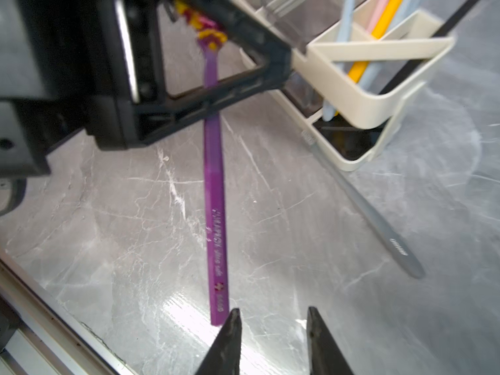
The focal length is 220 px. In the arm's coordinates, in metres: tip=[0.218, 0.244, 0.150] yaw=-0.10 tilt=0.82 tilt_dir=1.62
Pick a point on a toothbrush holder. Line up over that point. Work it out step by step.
Toothbrush holder: pixel (375, 99)
Spot straight below the gripper: (296, 295)
Gap right in the image ≈ 0.064 m
Gap up in the image ≈ 0.122 m
Image right, in the arm's axes = (cos(yaw), sin(yaw)) = (cos(-0.10), sin(-0.10)) = (0.995, -0.100)
Image up, in the arm's axes = (-sin(yaw), cos(yaw)) = (0.100, 0.995)
Move = gap right × image right + gap up × image up = 0.064 × (0.995, -0.100) + 0.122 × (0.100, 0.995) = (0.076, 0.115) m
New position = tip + move = (0.218, 0.244) + (0.076, 0.115) = (0.294, 0.359) m
Length of the move = √(0.076² + 0.115²) = 0.138 m
Lined up already (within 0.02 m)? 0.138 ≥ 0.02, so no
